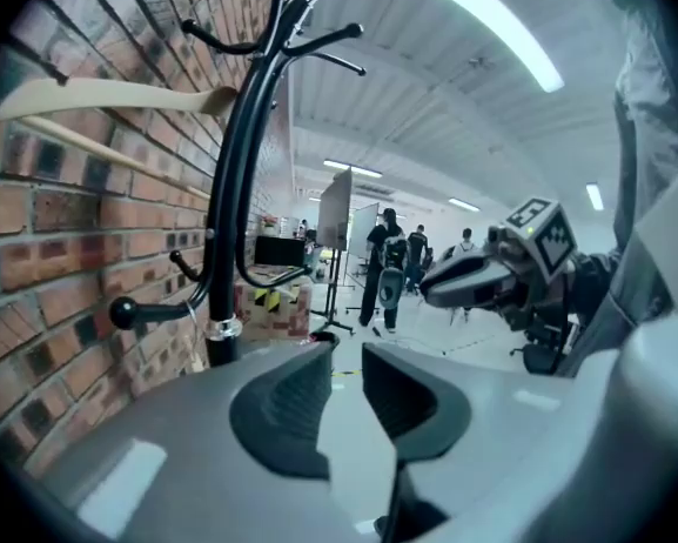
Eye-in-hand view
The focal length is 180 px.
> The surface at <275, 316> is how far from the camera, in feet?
2.9 ft
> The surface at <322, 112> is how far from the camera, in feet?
6.4 ft
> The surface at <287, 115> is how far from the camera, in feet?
4.8 ft
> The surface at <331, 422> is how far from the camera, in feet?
3.0 ft
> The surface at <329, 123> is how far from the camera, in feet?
7.2 ft
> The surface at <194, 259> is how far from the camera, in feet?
1.6 ft
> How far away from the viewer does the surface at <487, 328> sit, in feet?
8.0 ft
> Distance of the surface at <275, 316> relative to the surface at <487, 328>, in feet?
10.8 ft
